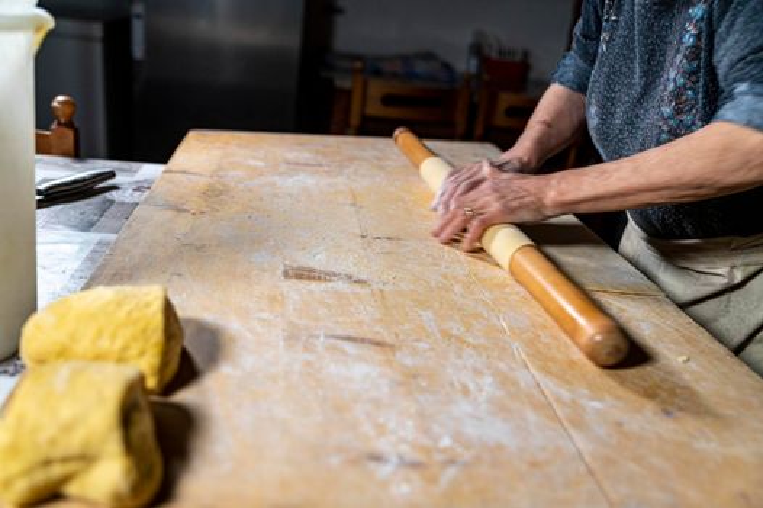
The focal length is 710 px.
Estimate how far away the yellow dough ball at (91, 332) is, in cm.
70.1
